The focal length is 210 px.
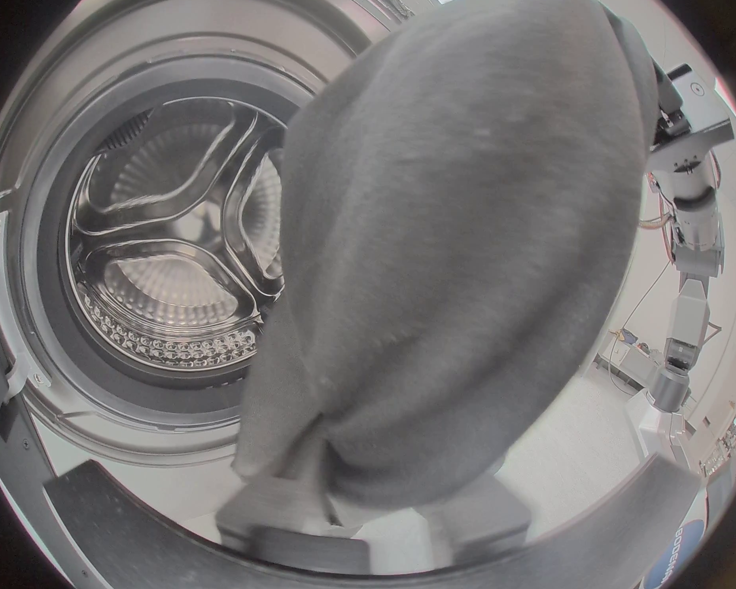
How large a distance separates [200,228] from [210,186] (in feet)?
0.254

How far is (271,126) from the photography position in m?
0.309

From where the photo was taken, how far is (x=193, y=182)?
254mm

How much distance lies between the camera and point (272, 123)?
1.002ft

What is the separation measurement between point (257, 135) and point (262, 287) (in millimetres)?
329

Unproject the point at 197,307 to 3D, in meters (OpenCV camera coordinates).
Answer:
(-0.362, 0.026, 0.359)

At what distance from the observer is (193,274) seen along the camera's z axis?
1.085 ft

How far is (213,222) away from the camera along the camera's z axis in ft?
1.022

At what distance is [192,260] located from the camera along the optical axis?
31.7cm

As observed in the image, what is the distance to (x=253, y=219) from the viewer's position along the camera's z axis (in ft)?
1.225

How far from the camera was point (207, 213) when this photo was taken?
29.5cm

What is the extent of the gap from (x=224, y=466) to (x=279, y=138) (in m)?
0.569

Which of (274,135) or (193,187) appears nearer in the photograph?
(193,187)

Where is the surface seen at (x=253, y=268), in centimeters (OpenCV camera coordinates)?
(-25.6, -5.8, 42.2)

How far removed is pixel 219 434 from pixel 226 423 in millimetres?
20

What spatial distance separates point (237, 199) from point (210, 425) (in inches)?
14.45

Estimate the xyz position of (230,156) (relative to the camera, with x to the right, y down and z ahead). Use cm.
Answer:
(-24.6, -25.0, 28.4)

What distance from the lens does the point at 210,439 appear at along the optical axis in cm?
16.6

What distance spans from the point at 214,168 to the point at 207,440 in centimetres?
40.9
